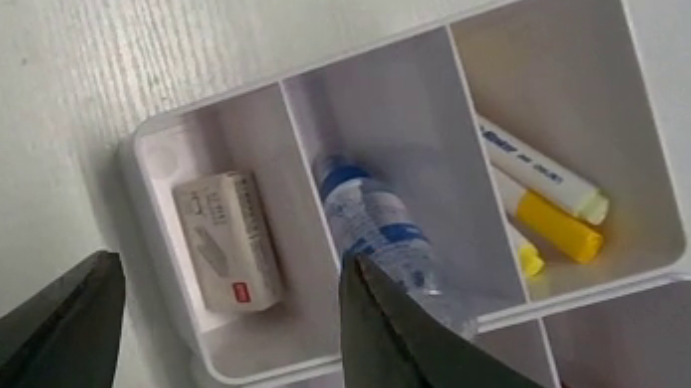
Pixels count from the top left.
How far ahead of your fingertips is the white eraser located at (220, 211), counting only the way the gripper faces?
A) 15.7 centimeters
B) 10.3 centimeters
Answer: B
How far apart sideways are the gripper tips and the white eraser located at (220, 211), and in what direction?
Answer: left by 1.1 centimeters
